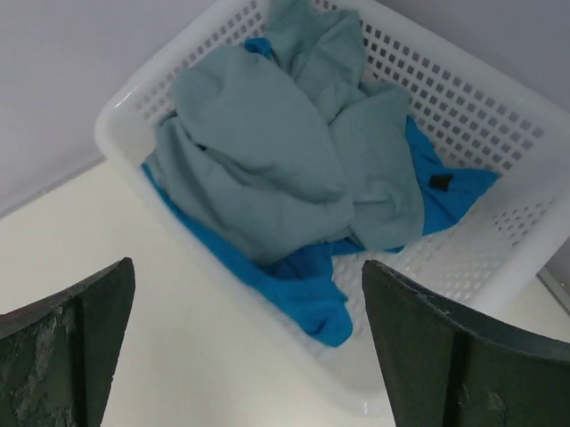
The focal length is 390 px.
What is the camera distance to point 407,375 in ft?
0.36

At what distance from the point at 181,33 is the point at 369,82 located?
0.19m

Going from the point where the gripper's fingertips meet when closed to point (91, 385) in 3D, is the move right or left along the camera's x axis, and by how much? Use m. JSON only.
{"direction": "left", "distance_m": 0.040}

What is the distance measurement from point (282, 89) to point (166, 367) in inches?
11.05

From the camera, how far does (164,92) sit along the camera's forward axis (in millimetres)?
379

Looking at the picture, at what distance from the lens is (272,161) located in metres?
0.30

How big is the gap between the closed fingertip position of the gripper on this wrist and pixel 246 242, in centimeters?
14.5

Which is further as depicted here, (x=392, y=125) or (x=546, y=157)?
(x=392, y=125)

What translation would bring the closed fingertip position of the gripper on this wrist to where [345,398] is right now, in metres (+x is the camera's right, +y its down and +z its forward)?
(0.055, 0.102, 0.111)

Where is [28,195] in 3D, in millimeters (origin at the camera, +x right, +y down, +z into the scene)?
(-318, -23, 451)

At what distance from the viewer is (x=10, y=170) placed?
1.381 ft

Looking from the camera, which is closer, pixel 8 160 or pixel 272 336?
pixel 272 336

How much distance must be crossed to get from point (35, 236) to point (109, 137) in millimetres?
189

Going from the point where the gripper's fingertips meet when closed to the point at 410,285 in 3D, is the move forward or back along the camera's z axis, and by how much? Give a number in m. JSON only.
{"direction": "back", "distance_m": 0.031}

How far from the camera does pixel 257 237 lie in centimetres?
29.2

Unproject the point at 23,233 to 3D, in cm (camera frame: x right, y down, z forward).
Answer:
(-31.1, 2.4, 43.3)

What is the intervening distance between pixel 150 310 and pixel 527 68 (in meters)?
0.40

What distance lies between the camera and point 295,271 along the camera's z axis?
1.042 feet

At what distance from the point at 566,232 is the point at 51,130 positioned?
47.9 cm

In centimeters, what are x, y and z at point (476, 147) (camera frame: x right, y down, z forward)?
(16.8, -5.9, 35.1)

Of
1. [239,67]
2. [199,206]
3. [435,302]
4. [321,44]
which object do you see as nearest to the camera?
[435,302]

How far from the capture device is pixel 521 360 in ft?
0.21

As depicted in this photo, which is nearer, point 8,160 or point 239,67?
point 239,67

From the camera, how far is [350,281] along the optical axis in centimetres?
36.8

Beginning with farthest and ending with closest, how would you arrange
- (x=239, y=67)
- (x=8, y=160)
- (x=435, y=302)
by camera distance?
(x=8, y=160), (x=239, y=67), (x=435, y=302)

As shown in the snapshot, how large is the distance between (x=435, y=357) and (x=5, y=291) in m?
0.48

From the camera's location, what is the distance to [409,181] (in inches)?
14.24
